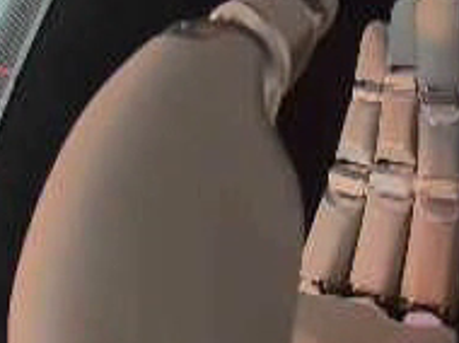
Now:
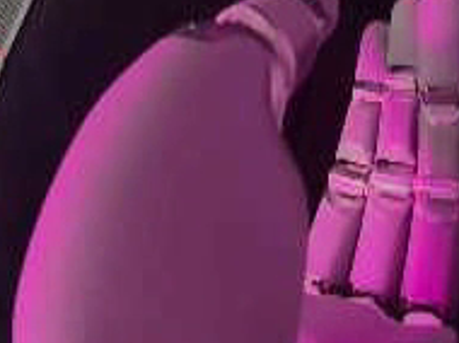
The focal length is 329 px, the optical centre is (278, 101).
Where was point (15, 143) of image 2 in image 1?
[27, 166]
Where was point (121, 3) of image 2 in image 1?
[131, 23]
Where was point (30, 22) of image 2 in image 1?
[39, 44]
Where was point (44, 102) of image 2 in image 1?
[55, 124]
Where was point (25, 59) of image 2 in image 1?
[35, 80]
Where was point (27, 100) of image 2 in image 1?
[38, 122]
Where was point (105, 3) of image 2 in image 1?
[114, 24]
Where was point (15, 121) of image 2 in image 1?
[26, 144]
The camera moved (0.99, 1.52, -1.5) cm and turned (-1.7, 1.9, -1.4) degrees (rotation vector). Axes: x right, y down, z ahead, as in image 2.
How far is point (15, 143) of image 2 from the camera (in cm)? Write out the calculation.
Match in image 1: (27, 166)
Lens distortion: too large to triangulate
Estimated depth ≈ 102.1 cm
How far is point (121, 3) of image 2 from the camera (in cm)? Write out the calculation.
Match in image 1: (131, 23)
Lens distortion: too large to triangulate
Estimated depth ≈ 107.8 cm
